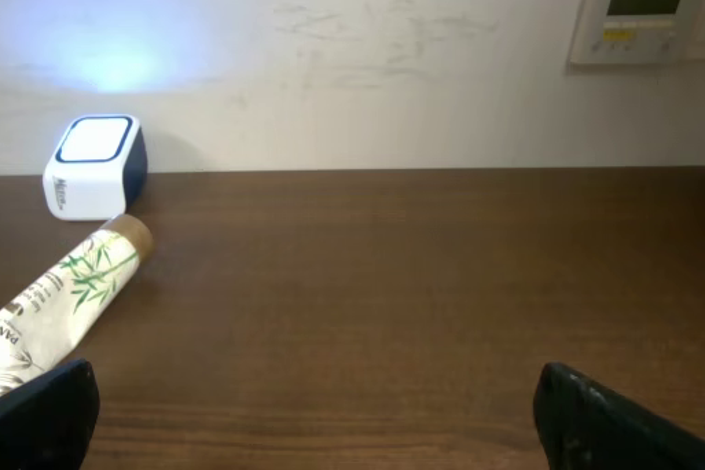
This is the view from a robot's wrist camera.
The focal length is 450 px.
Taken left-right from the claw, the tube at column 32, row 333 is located 19 cm to the left.
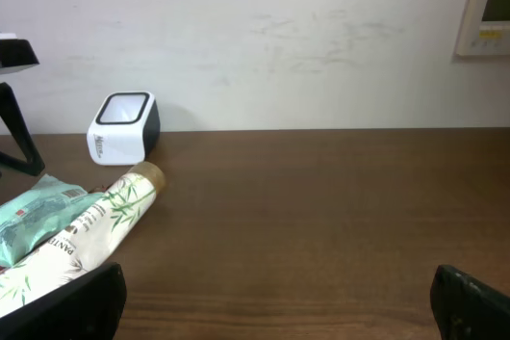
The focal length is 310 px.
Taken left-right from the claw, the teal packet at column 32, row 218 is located 24 cm to the left.
